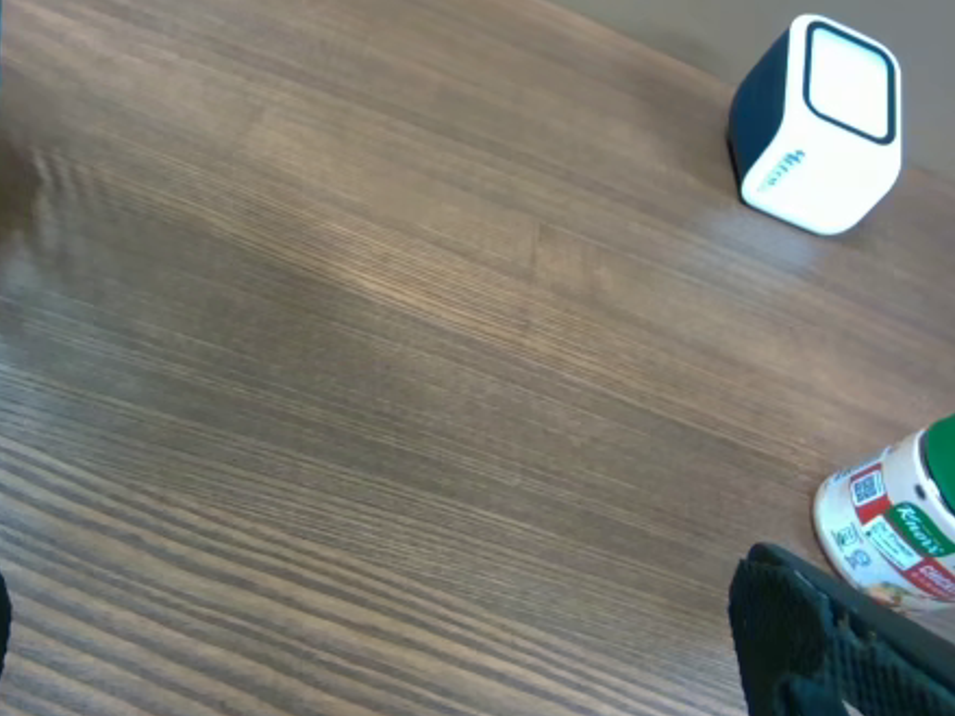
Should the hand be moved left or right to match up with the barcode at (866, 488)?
Going by the photo, right.
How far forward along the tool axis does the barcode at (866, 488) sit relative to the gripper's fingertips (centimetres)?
Around 17.1 centimetres forward.
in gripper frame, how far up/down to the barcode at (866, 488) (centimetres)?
It's 11.9 centimetres down.
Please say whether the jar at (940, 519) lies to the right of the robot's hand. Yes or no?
Yes
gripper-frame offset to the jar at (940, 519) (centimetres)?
You'd move 21.9 centimetres right, 10.9 centimetres down and 14.0 centimetres forward.
